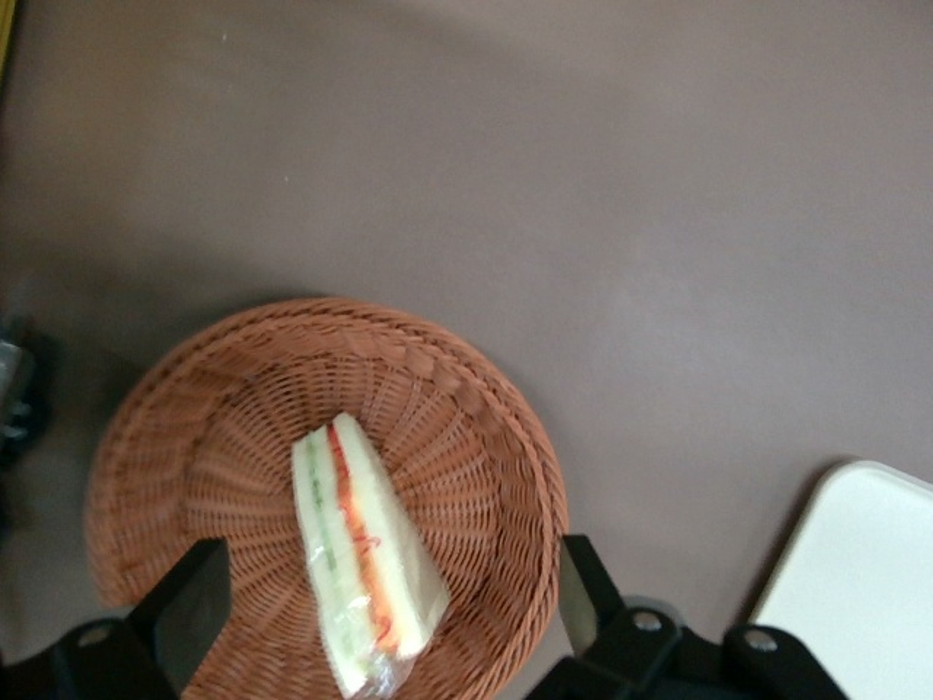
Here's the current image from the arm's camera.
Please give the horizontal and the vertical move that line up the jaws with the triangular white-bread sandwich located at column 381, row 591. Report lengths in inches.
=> left 1.3 in and down 3.5 in
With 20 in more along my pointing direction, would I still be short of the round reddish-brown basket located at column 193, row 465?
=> no
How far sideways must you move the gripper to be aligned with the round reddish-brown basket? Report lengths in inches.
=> left 6.8 in
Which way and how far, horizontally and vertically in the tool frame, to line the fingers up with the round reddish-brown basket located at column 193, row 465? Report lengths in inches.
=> left 6.8 in and down 2.2 in
